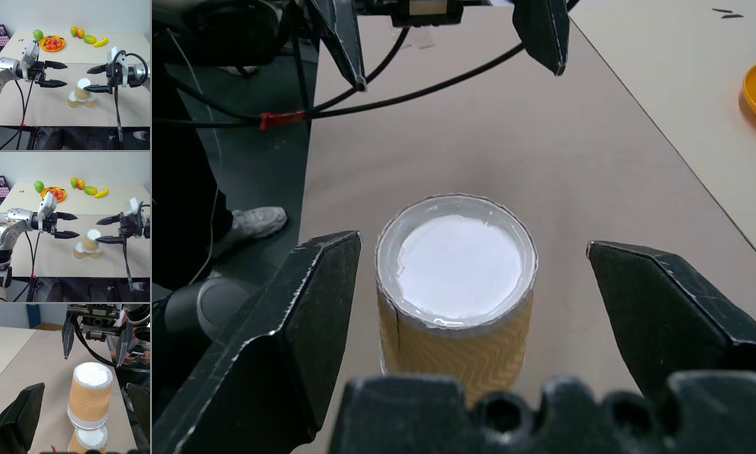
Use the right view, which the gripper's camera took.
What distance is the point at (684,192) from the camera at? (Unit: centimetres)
Approximately 36.1 centimetres.
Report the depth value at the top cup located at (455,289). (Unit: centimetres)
Roughly 11.5 centimetres.
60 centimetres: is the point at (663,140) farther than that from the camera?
no
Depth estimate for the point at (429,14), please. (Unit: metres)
The depth is 0.197 metres.
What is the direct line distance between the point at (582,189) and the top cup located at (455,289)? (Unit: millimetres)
~277 millimetres
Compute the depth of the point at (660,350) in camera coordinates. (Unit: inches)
Looks like 2.9 inches.
